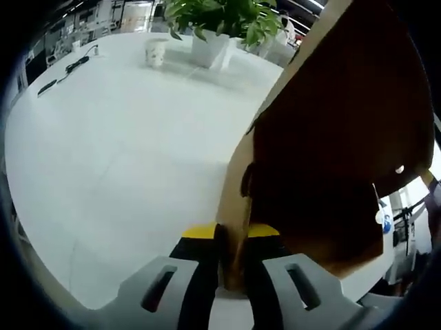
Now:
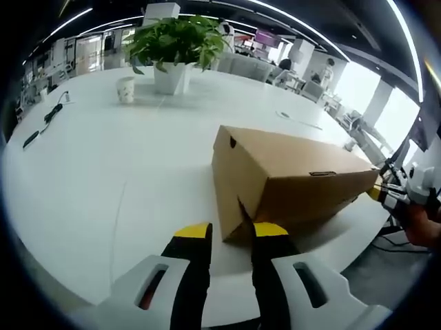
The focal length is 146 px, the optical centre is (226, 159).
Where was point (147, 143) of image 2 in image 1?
[159, 116]
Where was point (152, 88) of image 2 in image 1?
[187, 57]
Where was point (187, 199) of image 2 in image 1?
[183, 204]
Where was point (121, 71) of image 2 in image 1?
[160, 34]
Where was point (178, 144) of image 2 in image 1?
[196, 127]
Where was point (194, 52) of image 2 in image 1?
[242, 28]
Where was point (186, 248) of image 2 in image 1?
on the gripper
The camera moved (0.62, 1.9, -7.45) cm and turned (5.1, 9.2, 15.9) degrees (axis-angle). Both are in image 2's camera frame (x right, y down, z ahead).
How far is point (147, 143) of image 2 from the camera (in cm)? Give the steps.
Same point in image 1: (159, 116)
Lens distortion: too large to triangulate
Depth ≈ 28.1 cm
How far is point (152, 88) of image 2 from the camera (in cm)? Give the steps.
Same point in image 1: (187, 57)
Lens distortion: too large to triangulate
Depth ≈ 49.4 cm
